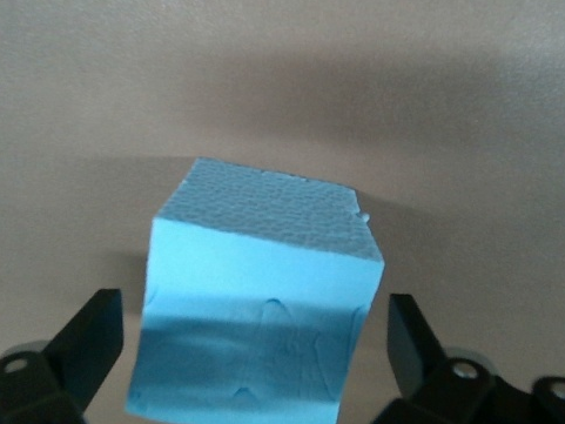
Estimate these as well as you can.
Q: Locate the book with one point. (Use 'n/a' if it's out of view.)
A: n/a
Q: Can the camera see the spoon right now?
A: No
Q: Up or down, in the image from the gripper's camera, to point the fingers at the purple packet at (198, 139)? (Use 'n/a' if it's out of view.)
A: n/a
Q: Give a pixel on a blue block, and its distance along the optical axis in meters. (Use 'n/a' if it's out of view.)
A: (257, 308), 0.12 m
